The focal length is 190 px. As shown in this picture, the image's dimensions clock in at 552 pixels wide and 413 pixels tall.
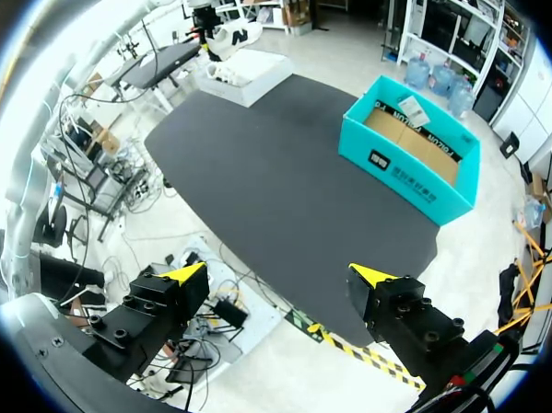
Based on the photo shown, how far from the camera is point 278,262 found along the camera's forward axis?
18.80 inches

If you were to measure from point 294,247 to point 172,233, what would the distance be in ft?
4.260

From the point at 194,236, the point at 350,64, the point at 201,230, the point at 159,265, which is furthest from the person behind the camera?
the point at 350,64

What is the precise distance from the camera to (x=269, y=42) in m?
2.445

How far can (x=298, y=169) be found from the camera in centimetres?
55.9

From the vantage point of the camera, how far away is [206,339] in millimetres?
809

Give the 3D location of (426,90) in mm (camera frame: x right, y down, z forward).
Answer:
(1851, -1406, 1535)

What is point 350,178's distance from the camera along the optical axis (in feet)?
1.712

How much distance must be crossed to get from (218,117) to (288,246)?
571 millimetres

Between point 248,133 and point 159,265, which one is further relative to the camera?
point 159,265

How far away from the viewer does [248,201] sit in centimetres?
54.9

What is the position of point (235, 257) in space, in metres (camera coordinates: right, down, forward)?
(-0.269, 0.337, 1.247)

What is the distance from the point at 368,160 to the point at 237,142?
42.6 cm

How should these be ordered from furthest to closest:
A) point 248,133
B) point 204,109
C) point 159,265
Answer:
point 159,265 → point 204,109 → point 248,133

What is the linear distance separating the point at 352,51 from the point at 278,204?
2.943 m

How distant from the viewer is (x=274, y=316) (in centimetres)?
102.1

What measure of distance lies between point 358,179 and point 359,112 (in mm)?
202

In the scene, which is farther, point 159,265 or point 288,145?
point 159,265

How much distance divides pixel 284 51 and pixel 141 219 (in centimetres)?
287.3

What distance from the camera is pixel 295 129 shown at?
0.615m

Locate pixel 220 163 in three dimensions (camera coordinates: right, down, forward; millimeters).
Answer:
(-183, -142, 615)

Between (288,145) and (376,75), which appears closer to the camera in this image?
(288,145)

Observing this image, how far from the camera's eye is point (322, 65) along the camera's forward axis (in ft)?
6.364
